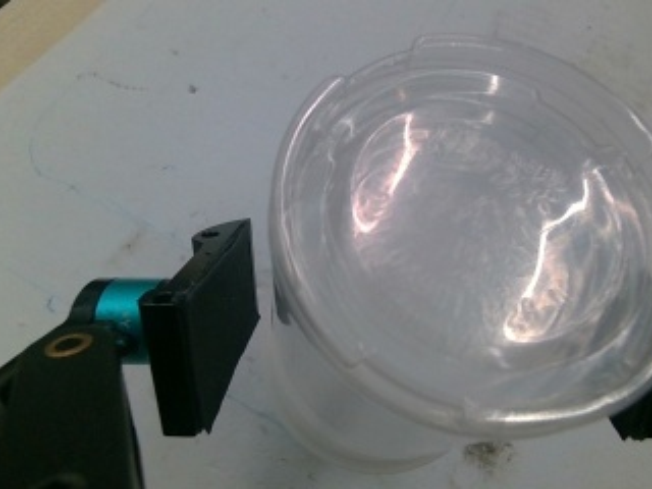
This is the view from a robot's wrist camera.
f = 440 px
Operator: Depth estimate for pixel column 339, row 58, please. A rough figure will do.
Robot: 30 cm
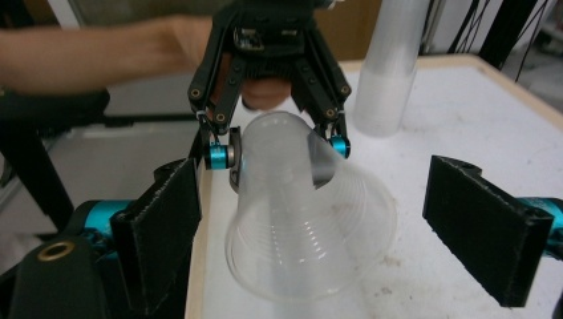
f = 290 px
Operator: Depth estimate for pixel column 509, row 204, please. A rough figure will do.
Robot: 7 cm
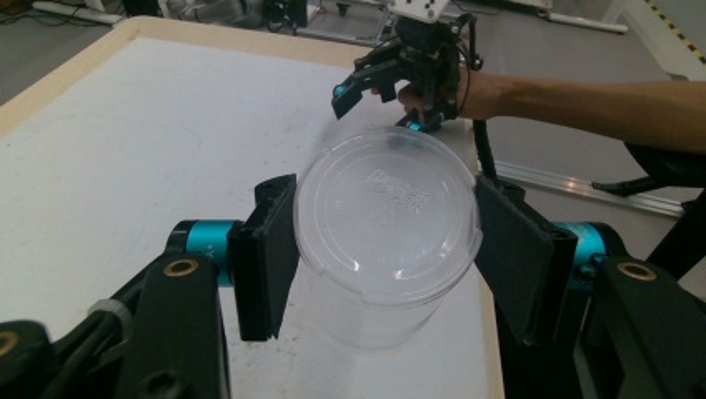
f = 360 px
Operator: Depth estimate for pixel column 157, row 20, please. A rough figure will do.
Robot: 63 cm
